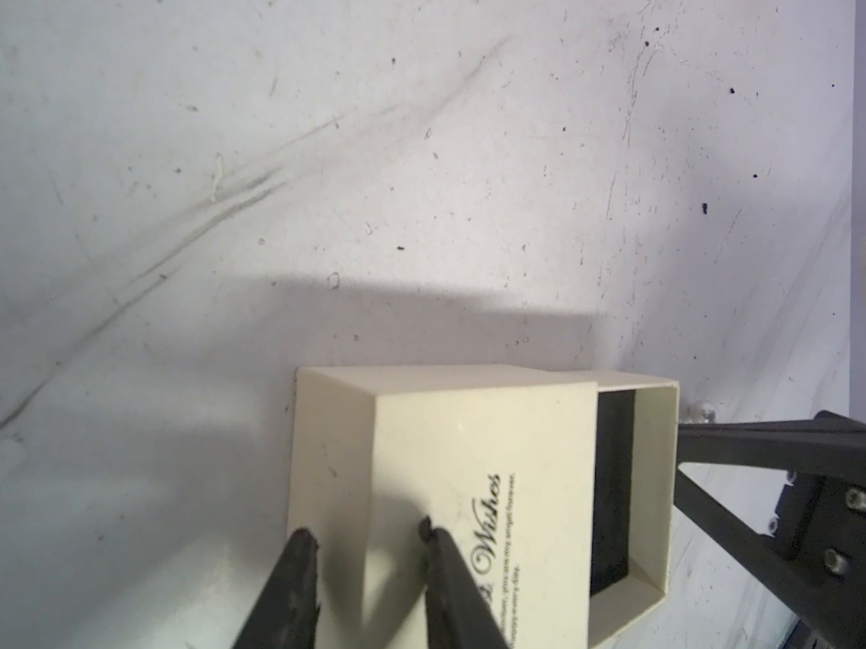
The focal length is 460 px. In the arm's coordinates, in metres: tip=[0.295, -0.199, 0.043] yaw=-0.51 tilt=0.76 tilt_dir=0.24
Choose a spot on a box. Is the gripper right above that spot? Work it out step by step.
Box: at (473, 445)
Spot straight below the gripper: (376, 555)
Offset right in the image ≈ 0.023 m
Offset up in the image ≈ 0.019 m
Image right, in the arm's axes = (cos(yaw), sin(yaw)) = (cos(-0.51), sin(-0.51)) = (0.873, -0.488)
Image up, in the arm's axes = (-sin(yaw), cos(yaw)) = (0.488, 0.873)
Move = offset right × image right + offset up × image up = 0.023 × (0.873, -0.488) + 0.019 × (0.488, 0.873) = (0.029, 0.005) m
Target = tip + move = (0.295, -0.199) + (0.029, 0.005) = (0.324, -0.194) m
Length of the move = √(0.029² + 0.005²) = 0.029 m
Lined up (within 0.02 m)? 0.029 ≥ 0.02, so no
